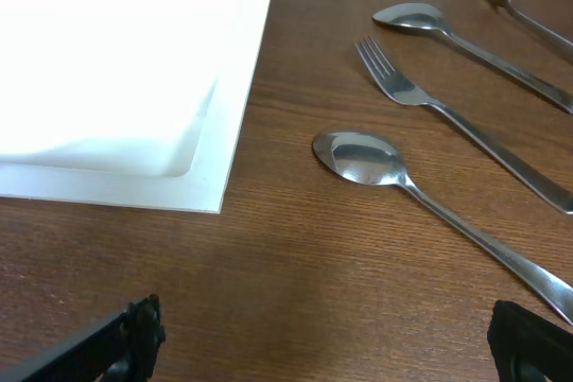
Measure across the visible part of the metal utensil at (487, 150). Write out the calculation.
True size ≈ 19.9 cm
Edges: (358, 50), (569, 214)
Apparent size = √((569 − 358)² + (214 − 50)²) = 267 px
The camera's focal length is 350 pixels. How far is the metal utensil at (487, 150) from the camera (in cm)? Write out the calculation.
Depth = focal length × true size / apparent size = 350 × 19.9 / 267 = 26.1 cm
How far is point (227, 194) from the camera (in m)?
0.213
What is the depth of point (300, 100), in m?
0.257
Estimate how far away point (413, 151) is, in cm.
24.1
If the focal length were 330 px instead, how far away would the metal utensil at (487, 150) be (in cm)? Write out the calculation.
Depth = focal length × true size / apparent size = 330 × 19.9 / 267 = 24.6 cm
